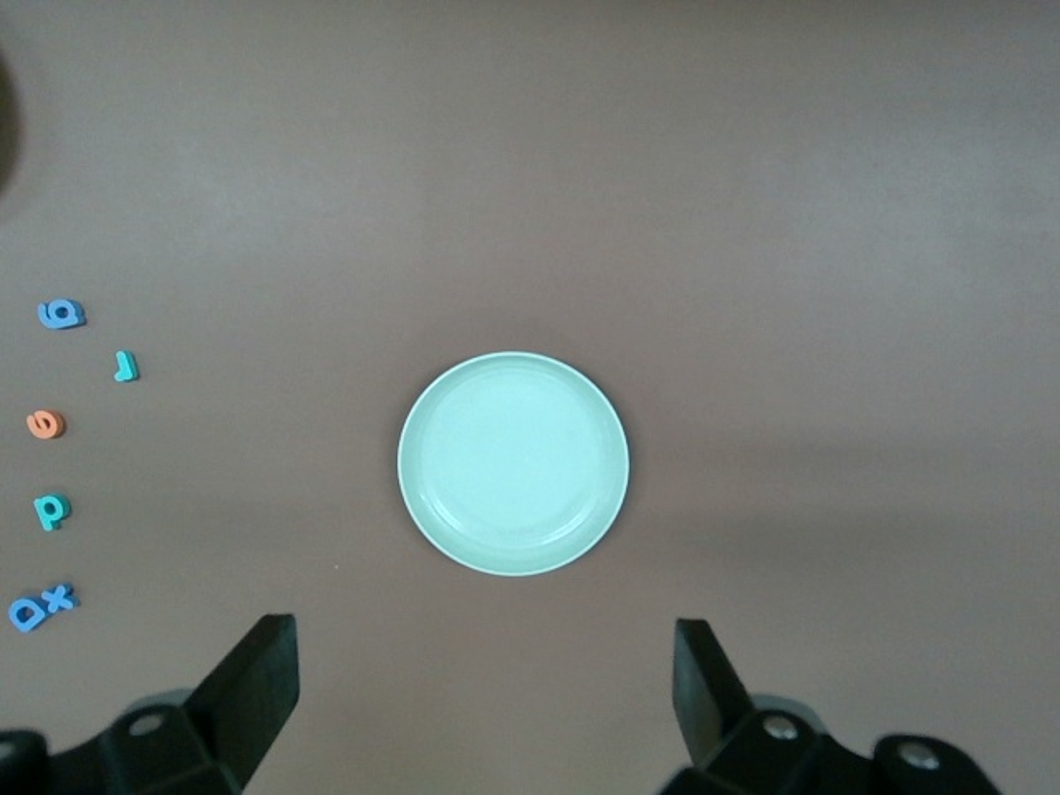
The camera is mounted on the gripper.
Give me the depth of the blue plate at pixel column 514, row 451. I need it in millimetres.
Its depth is about 567 mm.

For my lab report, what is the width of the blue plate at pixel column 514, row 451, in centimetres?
That'd be about 19.8 cm.

